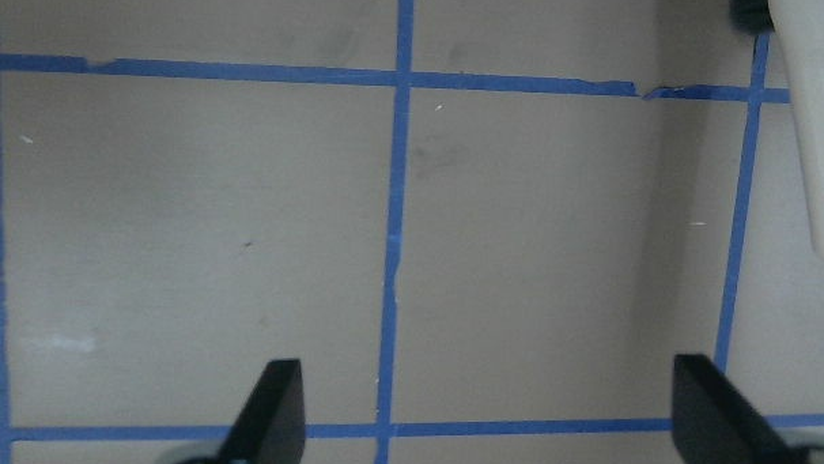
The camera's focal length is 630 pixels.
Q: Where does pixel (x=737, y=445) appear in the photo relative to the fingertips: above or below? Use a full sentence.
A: Pixel (x=737, y=445) appears below the fingertips in the photo.
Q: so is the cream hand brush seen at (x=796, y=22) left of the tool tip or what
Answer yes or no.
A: no
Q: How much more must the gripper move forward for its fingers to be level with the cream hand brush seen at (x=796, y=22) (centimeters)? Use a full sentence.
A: Along where the gripper points, the separation between its tips and the cream hand brush seen at (x=796, y=22) is 21.5 cm.
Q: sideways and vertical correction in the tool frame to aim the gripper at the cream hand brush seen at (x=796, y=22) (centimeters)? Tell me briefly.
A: You'd move 19.6 cm to the right and 11.0 cm up.
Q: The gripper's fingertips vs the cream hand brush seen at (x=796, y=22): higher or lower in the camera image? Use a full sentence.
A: The gripper's fingertips are lower in the camera image.
